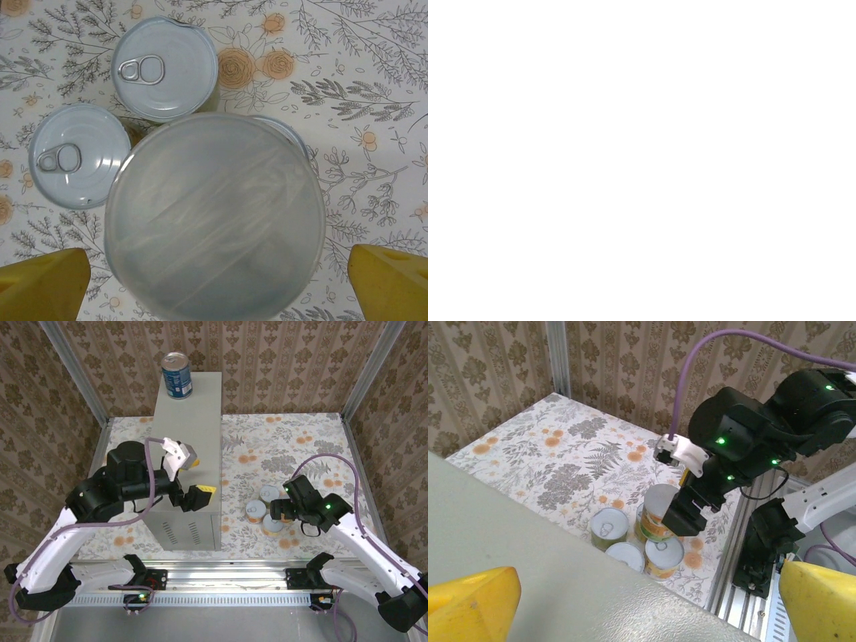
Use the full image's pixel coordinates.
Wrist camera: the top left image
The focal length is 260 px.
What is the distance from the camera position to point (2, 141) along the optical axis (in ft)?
0.806

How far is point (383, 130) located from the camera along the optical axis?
9.08 inches

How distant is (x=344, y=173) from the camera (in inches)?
9.08

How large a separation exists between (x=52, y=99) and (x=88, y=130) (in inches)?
3.90

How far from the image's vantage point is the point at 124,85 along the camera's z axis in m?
0.181

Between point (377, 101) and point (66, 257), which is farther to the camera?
point (377, 101)

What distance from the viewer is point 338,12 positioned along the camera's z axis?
0.236 m

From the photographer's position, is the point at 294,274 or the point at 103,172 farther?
the point at 103,172

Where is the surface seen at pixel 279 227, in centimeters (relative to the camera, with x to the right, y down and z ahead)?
(2.1, 2.2, 8.6)

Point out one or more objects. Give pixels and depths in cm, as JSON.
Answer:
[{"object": "large pale lid", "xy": [214, 213], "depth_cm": 8.7}]

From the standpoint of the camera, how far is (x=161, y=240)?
87mm

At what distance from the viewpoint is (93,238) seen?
9.41 inches

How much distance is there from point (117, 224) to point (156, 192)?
1.7 cm

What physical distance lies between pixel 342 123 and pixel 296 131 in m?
0.041

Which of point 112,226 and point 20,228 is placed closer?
point 112,226

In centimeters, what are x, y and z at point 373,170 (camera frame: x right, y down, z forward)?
(14.0, 0.9, 23.0)

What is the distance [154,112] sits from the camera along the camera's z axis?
0.179m

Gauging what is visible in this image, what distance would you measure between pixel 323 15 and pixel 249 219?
0.760 feet
